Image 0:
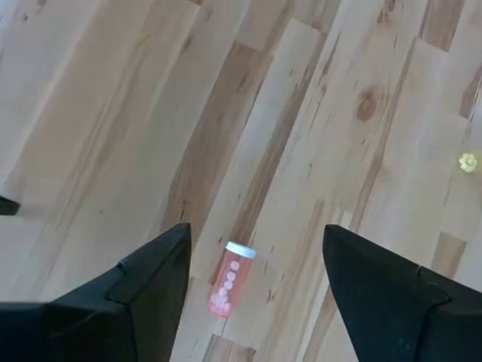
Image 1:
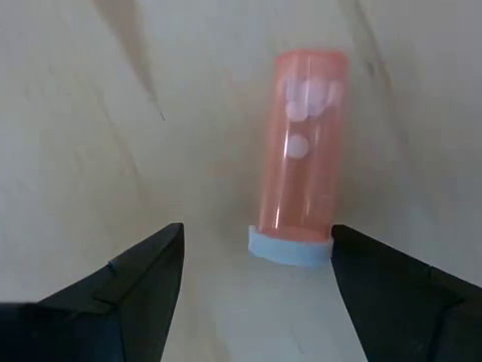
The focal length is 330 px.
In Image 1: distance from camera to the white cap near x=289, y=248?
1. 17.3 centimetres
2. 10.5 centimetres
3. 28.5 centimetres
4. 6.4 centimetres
2
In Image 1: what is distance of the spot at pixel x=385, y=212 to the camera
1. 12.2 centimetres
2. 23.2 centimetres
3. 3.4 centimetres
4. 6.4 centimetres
1
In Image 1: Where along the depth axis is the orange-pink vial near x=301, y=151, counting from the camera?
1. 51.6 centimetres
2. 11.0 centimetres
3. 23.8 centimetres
2
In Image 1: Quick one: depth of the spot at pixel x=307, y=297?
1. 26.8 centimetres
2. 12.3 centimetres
2
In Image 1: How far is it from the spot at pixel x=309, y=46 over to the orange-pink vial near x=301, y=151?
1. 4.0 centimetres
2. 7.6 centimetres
1
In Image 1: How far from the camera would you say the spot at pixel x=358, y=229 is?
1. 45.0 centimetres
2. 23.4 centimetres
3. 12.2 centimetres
3
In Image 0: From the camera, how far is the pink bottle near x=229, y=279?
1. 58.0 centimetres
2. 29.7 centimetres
2
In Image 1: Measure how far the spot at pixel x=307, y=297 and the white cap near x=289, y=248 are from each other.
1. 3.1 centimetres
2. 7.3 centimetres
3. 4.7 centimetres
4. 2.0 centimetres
1
